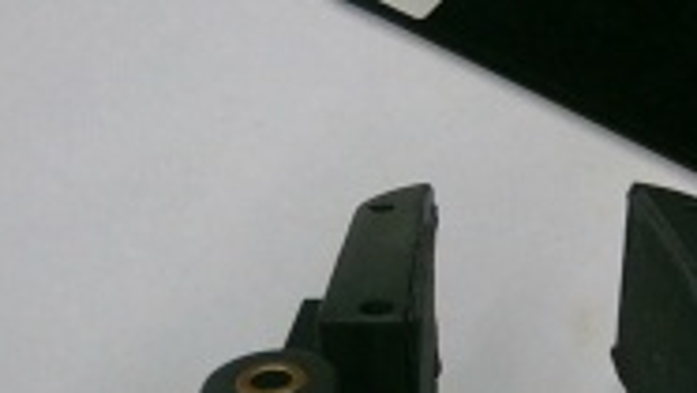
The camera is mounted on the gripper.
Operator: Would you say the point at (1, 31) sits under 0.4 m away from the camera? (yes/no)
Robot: yes
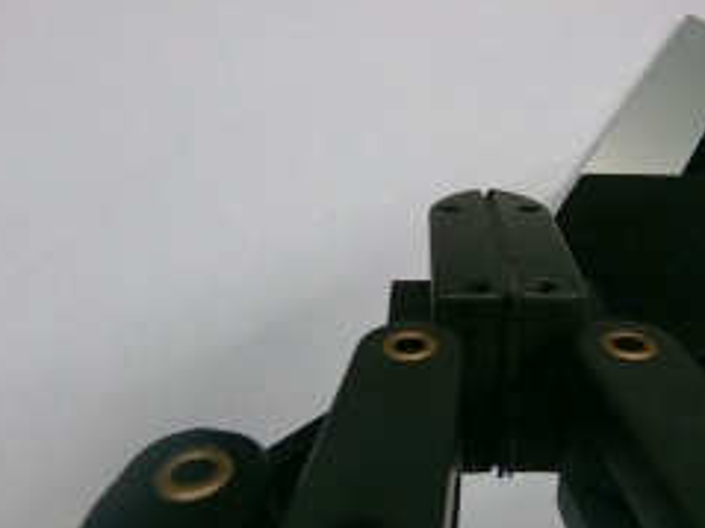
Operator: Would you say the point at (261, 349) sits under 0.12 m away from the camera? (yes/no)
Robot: no
